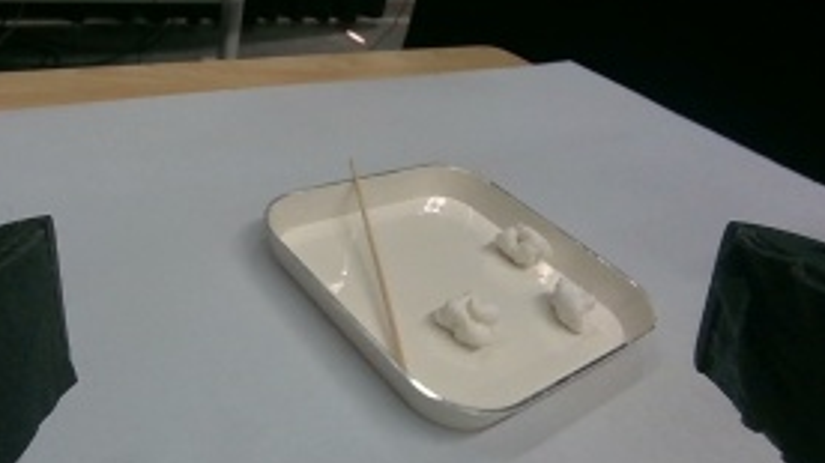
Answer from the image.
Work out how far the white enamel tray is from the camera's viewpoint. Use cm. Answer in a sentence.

Measured from the camera, the white enamel tray is 35.4 cm away.

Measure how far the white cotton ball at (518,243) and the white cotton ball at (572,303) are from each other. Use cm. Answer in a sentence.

In the real scene, the white cotton ball at (518,243) and the white cotton ball at (572,303) are separated by 4.9 cm, point to point.

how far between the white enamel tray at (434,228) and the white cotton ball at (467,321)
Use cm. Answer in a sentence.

The vector from the white enamel tray at (434,228) to the white cotton ball at (467,321) has a length of 7.9 cm.

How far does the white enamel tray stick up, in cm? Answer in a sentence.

In this pose, the height of the white enamel tray is 1.9 cm.

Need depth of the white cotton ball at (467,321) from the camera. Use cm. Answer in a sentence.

From where the picture was taken, the white cotton ball at (467,321) is about 28.6 cm away.

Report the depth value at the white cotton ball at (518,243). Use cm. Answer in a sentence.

Looking through the camera, the white cotton ball at (518,243) is about 34.7 cm away.

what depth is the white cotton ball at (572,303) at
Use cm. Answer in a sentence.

The distance from the camera to the white cotton ball at (572,303) is 30.8 cm.

